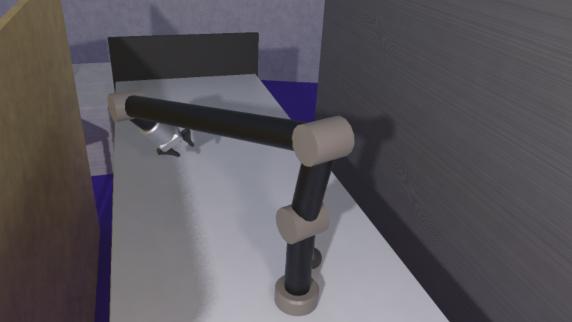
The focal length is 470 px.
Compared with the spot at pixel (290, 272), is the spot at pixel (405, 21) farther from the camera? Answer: Yes
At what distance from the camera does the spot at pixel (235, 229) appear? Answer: About 1027 millimeters
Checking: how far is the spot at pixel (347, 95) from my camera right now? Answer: About 1830 millimeters
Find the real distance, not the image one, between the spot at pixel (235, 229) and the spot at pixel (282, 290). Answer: About 242 millimeters
